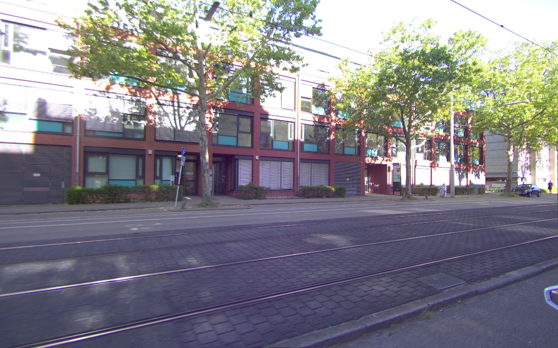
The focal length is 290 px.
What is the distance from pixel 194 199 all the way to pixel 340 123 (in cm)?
1230

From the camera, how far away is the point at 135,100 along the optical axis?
18008 millimetres

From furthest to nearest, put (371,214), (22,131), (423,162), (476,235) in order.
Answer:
(423,162) > (22,131) > (371,214) > (476,235)

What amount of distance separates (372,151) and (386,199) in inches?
349

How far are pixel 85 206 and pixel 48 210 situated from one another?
4.48 ft

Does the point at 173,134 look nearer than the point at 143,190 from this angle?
No

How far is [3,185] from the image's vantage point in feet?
49.1

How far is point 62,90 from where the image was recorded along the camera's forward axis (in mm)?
16182

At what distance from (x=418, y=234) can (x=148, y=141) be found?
657 inches

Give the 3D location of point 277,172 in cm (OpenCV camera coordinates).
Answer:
(-31, -29, 2312)

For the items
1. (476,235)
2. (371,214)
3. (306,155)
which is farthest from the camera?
(306,155)

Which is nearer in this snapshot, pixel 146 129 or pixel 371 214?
pixel 371 214

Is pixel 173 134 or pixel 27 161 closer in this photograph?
pixel 27 161

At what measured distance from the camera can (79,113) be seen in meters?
16.4

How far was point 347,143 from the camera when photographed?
28.8 meters

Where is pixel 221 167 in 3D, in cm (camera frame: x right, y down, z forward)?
(-488, -67, 2340)

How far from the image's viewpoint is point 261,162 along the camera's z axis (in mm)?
22448

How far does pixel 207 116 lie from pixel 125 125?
514 centimetres

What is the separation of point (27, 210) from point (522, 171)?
58881mm

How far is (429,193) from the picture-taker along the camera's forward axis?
29.0m

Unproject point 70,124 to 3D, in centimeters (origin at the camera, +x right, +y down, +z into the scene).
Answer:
(-1213, -284, 1648)

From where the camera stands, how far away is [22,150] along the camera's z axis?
15.3 metres

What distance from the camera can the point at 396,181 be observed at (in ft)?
93.0
